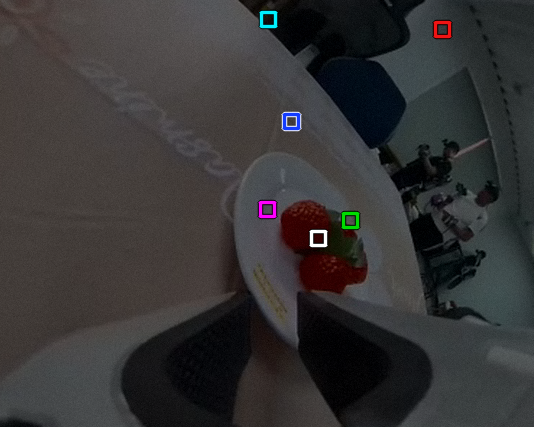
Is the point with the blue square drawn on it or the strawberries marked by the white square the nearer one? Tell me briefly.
The closer one is the strawberries marked by the white square.

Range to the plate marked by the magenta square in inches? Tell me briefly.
5.8 inches or so.

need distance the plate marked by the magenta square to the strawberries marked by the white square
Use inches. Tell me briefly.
1.6 inches or so.

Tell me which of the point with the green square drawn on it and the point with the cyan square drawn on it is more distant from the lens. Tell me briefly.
I'd go with the point with the cyan square drawn on it.

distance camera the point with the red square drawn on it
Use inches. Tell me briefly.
The depth is 73.7 inches.

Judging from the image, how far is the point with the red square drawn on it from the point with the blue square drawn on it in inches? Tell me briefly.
My estimate is 150.1 inches.

